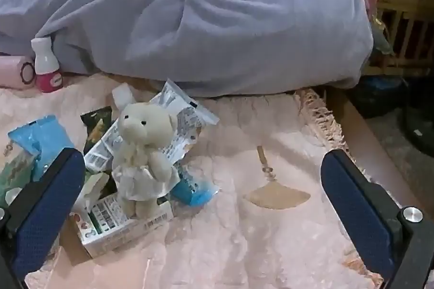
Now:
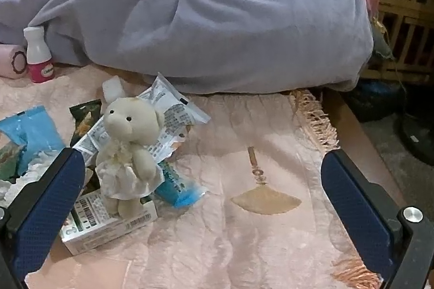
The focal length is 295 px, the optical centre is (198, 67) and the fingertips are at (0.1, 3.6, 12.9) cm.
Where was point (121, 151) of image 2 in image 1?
[137, 154]
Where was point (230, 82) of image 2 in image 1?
[236, 84]
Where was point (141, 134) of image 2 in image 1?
[156, 137]
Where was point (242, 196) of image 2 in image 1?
[253, 193]
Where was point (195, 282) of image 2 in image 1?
[214, 276]
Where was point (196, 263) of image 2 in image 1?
[213, 258]
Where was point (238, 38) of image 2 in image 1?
[242, 41]
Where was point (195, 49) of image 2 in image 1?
[201, 54]
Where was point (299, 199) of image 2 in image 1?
[308, 193]
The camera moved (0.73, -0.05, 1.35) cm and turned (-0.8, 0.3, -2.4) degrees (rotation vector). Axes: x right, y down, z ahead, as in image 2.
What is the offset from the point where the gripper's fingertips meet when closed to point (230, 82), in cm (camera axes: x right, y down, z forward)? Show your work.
Match in image 1: (236, 84)
Lens distortion: small
Without the rotation = (236, 84) rotated by (0.8, -0.3, 2.4) degrees = (234, 81)
Disparity in x = 234 - 230 = 4 px, too small to triangulate
Estimated depth: about 39.5 cm
Right of the camera = (x - centre x) * depth / focal length = (230 - 198) * 39.5 / 295 = 4.3 cm
Down from the camera = (y - centre y) * depth / focal length = (82 - 67) * 39.5 / 295 = 2.0 cm
From the fingertips = (right, down, depth) - fingertips = (4.3, 2.0, 39.5) - (0.1, 3.6, 12.9) = (4.2, -1.6, 26.6) cm
Between the fingers? no
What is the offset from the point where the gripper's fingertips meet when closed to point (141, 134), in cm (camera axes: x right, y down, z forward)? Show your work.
Match in image 1: (156, 137)
Lens distortion: small
Without the rotation = (156, 137) rotated by (0.8, -0.3, 2.4) degrees = (152, 131)
Disparity in x = 152 - 141 = 11 px
Pixels from centre = 152 - 198 = -46 px
Depth = (focal length * move right - pixels from centre * move ahead) / disparity = (295 * 0.73 - (-46) * 1.35) / 11 = (215.35 - (-62.1)) / 11 = 277.45 / 11 = 25.2 cm
Right of the camera: about -5.1 cm
Down from the camera: about 5.8 cm
From the fingertips = (right, down, depth) - fingertips = (-5.1, 5.8, 25.2) - (0.1, 3.6, 12.9) = (-5.2, 2.2, 12.3) cm
Between the fingers? no
